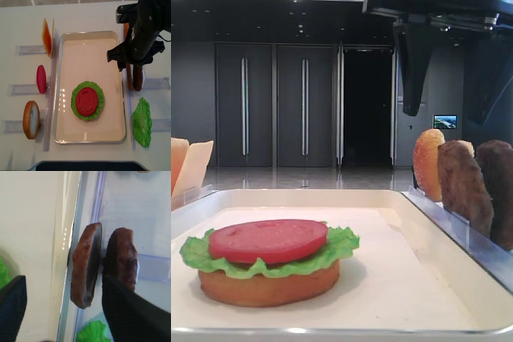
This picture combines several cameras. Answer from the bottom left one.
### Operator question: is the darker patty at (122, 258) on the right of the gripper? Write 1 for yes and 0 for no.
1

